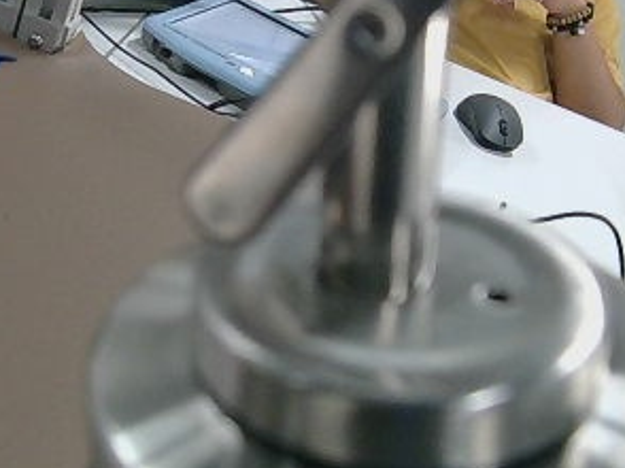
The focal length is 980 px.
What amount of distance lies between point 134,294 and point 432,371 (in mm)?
52

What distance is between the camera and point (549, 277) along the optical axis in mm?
146

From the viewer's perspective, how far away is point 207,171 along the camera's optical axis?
0.132 metres

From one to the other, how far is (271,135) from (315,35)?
0.56 inches

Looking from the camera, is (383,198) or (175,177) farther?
(175,177)

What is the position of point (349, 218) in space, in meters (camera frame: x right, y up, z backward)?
(0.005, 0.002, -0.138)

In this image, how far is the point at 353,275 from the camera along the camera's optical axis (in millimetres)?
140

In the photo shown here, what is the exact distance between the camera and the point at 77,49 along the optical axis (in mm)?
677

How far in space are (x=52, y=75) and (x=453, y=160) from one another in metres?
0.541

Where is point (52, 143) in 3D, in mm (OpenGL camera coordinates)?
(-152, 53, -565)

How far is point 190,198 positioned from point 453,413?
0.044m

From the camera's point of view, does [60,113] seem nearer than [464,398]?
No

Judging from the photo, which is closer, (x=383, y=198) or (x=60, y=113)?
(x=383, y=198)

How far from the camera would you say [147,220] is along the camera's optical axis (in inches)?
21.16

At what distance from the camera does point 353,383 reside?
4.90 inches

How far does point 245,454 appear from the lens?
13.0 cm

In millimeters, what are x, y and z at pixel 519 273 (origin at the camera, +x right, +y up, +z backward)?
(30, -6, -147)

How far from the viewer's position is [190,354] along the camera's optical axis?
0.465 ft

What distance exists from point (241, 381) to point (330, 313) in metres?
0.016

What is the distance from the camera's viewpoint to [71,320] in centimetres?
44.4

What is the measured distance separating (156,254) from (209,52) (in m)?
0.490

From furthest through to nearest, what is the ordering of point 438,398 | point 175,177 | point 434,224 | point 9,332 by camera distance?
point 175,177 > point 9,332 > point 434,224 > point 438,398

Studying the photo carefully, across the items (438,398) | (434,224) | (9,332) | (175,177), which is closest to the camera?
(438,398)
